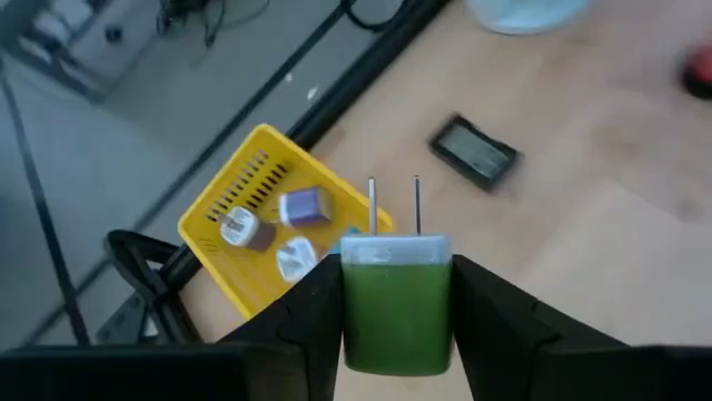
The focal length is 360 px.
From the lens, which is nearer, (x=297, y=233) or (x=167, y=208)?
(x=297, y=233)

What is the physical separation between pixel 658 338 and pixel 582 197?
0.090m

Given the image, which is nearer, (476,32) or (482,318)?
(482,318)

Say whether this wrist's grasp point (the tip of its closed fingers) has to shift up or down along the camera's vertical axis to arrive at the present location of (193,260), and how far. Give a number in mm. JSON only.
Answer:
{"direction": "down", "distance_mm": 31}

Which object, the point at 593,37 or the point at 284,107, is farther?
the point at 284,107

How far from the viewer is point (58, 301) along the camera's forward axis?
162.2 centimetres

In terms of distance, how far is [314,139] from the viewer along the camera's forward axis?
13.28 inches

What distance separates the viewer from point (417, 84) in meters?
0.317

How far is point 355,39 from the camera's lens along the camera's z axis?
4.746 feet

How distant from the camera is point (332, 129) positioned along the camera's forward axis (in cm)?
33.3

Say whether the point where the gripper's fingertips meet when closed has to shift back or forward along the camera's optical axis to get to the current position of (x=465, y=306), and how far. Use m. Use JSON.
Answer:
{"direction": "back", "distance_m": 0.022}

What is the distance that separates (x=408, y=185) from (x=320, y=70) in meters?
1.311

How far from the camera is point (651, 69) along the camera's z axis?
0.819ft

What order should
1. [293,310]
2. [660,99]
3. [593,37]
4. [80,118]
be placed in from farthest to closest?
[80,118], [593,37], [660,99], [293,310]

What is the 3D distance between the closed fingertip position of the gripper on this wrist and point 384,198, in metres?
0.183

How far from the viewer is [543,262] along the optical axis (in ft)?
0.766

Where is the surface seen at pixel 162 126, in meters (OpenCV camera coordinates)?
(-0.961, -0.383, 1.759)

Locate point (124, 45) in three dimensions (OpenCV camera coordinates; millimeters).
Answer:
(-1374, -933, 2090)

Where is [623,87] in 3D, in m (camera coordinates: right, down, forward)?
(0.187, -0.083, 0.252)

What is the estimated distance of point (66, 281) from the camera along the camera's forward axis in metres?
1.651

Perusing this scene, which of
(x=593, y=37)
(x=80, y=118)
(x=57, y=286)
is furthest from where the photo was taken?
(x=80, y=118)

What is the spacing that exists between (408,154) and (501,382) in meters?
0.238

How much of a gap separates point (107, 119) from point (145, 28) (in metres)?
0.597

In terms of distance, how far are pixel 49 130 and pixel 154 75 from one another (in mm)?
843

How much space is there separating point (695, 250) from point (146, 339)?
404 mm

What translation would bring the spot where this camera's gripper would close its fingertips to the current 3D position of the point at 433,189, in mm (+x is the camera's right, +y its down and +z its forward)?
(47, -30, 169)

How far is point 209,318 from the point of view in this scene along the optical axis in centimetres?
31.5
